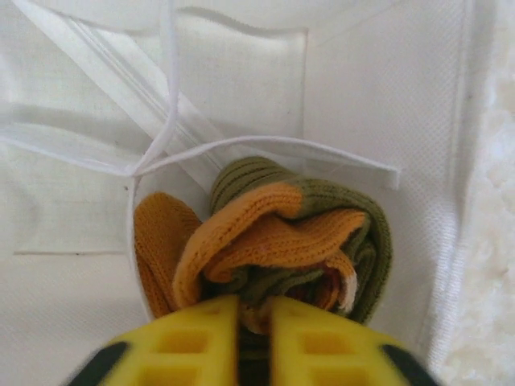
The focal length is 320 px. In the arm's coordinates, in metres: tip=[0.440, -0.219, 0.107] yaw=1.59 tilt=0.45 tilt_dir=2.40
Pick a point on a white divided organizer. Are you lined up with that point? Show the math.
White divided organizer: pixel (150, 92)
Where the gripper would land: (254, 311)
Error right in the picture ≈ -0.026 m
Error up in the picture ≈ 0.076 m
Picture right, in the arm's axes = (cos(yaw), sin(yaw)) = (cos(1.59), sin(1.59)) = (-0.019, 1.000)
Picture up, in the arm's axes = (-sin(yaw), cos(yaw)) = (-1.000, -0.019)
Move = error right × picture right + error up × picture up = -0.026 × (-0.019, 1.000) + 0.076 × (-1.000, -0.019) = (-0.076, -0.027) m
Goal = tip + move = (0.440, -0.219) + (-0.076, -0.027) = (0.364, -0.246) m
Distance to move = √((-0.076)² + (-0.027)²) = 0.081 m
Lined up (within 0.02 m)? 0.081 ≥ 0.02, so no
